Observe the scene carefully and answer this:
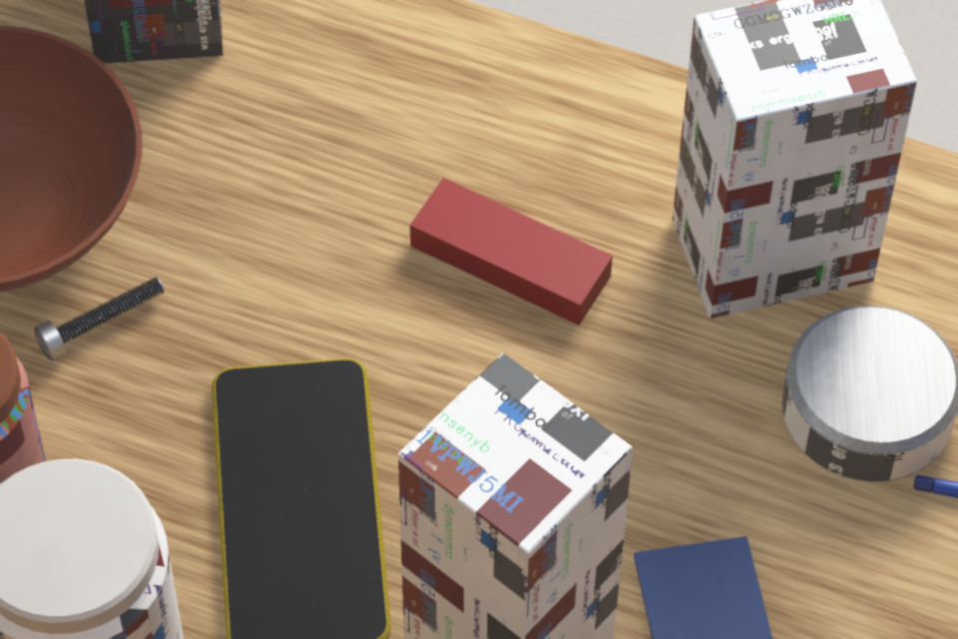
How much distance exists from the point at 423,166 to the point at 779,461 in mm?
250

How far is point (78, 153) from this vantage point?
1497mm

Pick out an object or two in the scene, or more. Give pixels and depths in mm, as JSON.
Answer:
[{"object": "can", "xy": [871, 393], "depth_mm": 1390}, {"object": "block", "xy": [511, 251], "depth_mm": 1454}]

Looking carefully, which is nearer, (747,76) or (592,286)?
(747,76)

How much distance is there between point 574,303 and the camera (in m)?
1.438

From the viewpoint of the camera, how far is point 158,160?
150.7 centimetres

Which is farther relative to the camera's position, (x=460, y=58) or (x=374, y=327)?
(x=460, y=58)

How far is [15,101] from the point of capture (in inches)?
59.36

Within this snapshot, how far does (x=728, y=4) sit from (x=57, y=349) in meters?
1.316

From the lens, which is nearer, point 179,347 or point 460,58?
point 179,347

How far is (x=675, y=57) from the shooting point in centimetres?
259.7

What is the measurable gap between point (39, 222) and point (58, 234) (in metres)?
0.013

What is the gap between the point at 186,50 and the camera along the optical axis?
5.046 feet

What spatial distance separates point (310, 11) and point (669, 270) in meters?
0.253

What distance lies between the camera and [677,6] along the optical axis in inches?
103.50

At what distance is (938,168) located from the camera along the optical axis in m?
1.508

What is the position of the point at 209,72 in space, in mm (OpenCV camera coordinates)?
(-144, -132, 1540)

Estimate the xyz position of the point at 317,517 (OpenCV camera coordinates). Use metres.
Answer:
(-0.077, 0.095, 1.381)
